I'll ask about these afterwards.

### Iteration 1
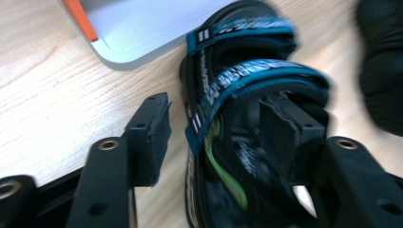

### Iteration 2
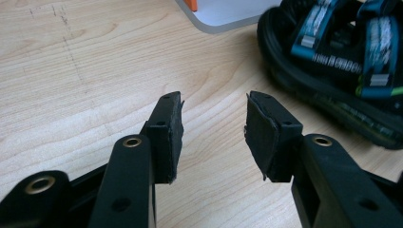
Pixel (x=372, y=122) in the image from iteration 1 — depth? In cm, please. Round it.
20
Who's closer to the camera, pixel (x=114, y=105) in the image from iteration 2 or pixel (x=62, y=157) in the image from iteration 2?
pixel (x=62, y=157) in the image from iteration 2
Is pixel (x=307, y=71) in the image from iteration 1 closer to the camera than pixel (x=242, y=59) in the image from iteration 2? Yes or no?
Yes.
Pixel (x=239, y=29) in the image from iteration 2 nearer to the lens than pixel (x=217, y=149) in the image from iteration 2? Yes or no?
No.
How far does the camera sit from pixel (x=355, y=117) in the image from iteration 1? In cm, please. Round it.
20
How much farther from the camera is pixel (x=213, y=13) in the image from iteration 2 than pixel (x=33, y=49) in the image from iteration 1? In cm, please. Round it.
10
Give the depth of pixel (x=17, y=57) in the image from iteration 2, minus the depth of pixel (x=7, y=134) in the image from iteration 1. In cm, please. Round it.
5
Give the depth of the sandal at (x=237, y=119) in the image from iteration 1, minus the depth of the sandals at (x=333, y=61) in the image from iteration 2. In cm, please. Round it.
-9
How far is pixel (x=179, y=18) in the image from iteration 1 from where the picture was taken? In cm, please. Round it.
19
